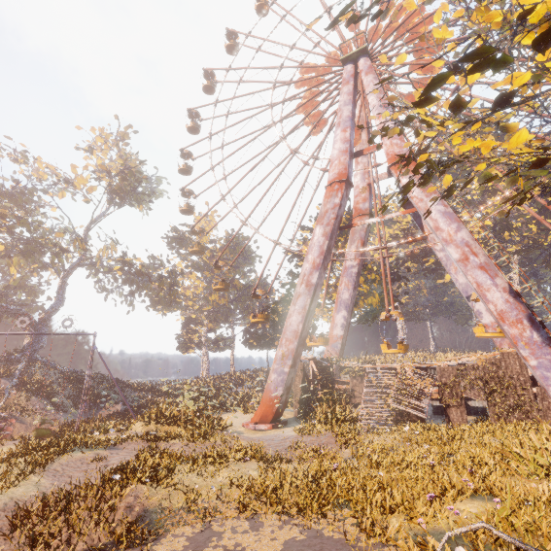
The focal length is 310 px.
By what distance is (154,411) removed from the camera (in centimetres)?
2079

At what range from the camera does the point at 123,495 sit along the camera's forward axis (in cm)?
839

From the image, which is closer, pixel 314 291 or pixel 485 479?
pixel 485 479

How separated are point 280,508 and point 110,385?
29.6 m

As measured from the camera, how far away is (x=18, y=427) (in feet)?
73.7

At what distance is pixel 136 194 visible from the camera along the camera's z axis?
137 feet

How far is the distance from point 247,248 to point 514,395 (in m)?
53.4

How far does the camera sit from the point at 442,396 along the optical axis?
54.1 ft

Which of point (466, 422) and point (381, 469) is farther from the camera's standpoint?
point (466, 422)

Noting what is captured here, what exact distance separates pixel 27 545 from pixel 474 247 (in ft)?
62.7

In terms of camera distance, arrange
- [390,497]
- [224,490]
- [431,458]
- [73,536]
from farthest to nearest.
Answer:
[431,458], [224,490], [390,497], [73,536]

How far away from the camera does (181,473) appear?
392 inches

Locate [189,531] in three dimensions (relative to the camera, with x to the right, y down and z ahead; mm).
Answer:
(-2074, 6227, 7792)

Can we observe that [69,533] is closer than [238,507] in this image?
Yes

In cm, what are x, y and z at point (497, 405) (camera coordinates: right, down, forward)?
(1086, 635, 1514)

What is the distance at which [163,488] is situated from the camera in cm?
919

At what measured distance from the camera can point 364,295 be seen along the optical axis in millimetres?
31198

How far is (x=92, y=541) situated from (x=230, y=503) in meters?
3.36

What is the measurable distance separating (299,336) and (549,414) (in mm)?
12491

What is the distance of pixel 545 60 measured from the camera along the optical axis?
517 cm

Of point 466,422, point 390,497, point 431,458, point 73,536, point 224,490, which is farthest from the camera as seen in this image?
point 466,422

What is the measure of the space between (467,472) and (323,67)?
33876 millimetres

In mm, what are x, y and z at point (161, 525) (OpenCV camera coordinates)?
(-2806, 6181, 7928)
